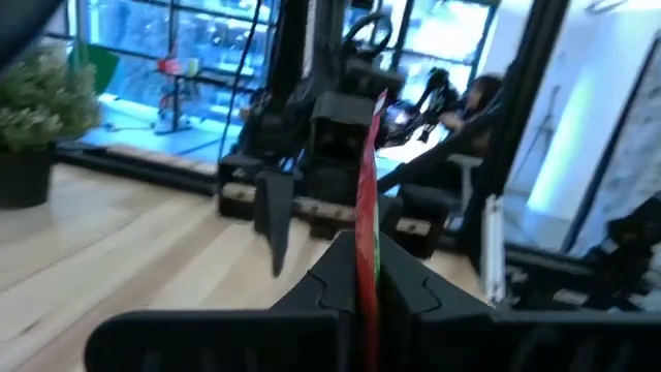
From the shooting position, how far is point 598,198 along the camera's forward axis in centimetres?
210.1

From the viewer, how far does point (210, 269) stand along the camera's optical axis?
379 millimetres

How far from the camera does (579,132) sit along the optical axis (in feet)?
8.326

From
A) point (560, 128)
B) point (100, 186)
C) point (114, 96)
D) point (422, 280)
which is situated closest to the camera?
point (422, 280)

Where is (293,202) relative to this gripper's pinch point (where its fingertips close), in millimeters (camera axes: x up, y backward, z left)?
(9, -166, 42)

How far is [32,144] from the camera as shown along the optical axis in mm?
380

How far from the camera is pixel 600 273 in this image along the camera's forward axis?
534mm

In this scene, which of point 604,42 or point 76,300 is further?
point 604,42

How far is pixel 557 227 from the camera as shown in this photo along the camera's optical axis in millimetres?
2657

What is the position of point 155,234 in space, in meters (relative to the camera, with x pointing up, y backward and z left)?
(-0.057, -0.426, 0.227)

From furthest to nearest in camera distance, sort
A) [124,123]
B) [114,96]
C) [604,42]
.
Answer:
[114,96] → [124,123] → [604,42]

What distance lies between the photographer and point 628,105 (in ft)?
6.664

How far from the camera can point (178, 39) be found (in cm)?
362.1

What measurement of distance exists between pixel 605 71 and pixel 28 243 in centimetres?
321.0

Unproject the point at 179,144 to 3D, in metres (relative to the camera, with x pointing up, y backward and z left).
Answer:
(0.441, -3.265, 1.506)

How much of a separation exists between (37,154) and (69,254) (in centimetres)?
14.4

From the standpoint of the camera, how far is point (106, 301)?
29.9 centimetres

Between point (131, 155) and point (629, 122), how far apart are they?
2596mm

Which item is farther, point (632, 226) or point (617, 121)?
point (617, 121)

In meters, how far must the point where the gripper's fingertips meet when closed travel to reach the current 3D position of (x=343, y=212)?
0.165

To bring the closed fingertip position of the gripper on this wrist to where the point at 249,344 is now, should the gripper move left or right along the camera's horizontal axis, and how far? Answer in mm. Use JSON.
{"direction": "left", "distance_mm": 19}

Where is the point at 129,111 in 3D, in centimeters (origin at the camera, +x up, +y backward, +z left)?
(90.5, -384.7, 235.8)

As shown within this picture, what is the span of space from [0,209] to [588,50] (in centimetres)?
352.0

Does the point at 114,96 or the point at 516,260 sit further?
the point at 114,96

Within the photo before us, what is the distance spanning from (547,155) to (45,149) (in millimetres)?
3355

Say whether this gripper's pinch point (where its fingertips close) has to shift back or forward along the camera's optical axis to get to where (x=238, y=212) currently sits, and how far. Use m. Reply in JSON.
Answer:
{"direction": "forward", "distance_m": 0.186}
